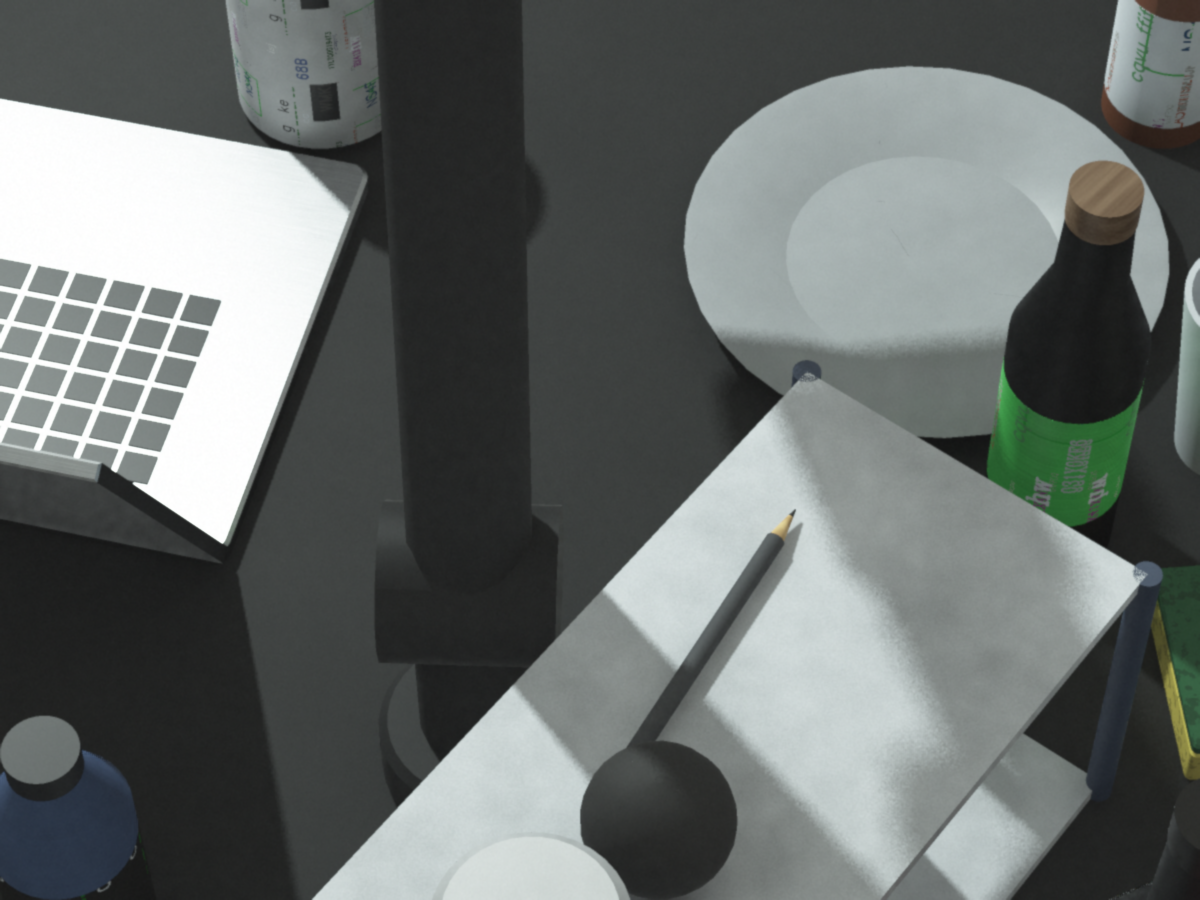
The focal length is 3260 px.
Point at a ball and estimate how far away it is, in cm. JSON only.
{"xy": [660, 818], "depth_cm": 114.4}
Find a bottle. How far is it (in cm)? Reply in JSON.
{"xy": [66, 820], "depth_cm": 124.4}
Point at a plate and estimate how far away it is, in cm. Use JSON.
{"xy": [895, 236], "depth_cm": 158.1}
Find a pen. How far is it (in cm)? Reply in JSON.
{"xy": [712, 634], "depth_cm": 124.4}
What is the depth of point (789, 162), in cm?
160.2
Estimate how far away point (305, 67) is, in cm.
156.7
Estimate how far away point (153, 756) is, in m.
1.41
